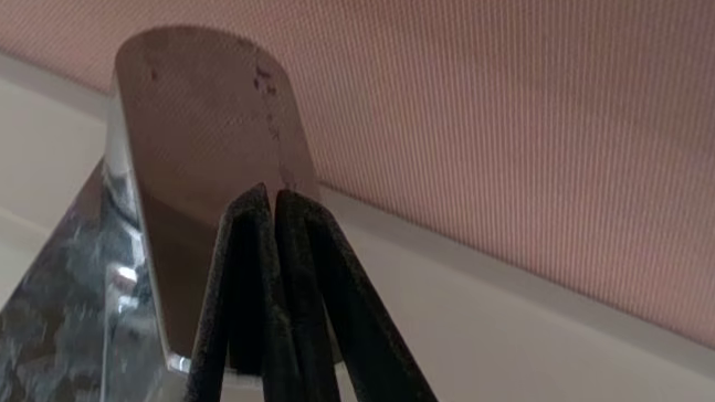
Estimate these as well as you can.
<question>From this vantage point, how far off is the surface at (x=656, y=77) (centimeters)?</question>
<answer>19.7 cm.</answer>
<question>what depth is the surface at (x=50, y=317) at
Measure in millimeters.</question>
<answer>135 mm from the camera.</answer>
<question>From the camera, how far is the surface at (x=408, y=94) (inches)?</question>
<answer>I'd estimate 8.5 in.</answer>
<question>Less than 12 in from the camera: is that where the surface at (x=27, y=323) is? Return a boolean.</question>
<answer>True</answer>
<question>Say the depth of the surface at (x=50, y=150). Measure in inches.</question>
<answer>Its depth is about 9.8 in.</answer>
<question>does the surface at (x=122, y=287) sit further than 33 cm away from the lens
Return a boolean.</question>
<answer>False</answer>
